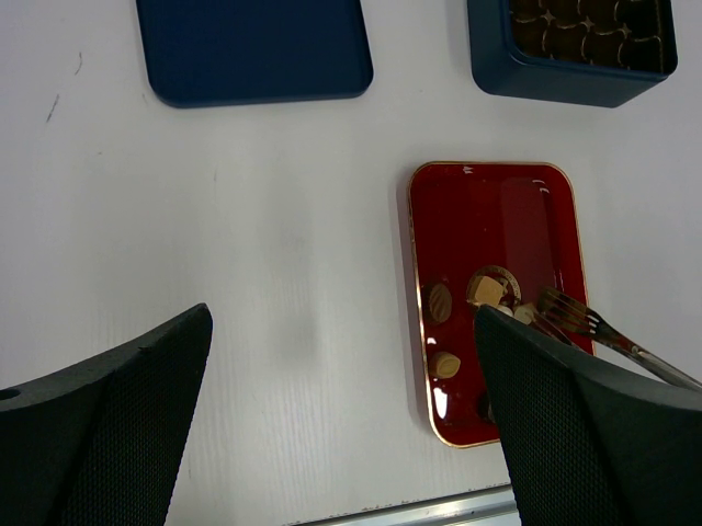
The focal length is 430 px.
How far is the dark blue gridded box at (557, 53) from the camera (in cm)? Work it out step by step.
Physical size ≈ 19.3 cm
Edge pixels: (471, 53), (676, 53)
Size in the image = 676 − 471 = 205 px
Depth = focal length × physical size / size in the image = 430 × 19.3 / 205 = 40.5 cm
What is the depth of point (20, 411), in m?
0.065
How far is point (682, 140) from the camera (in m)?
0.467
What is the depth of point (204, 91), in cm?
34.0
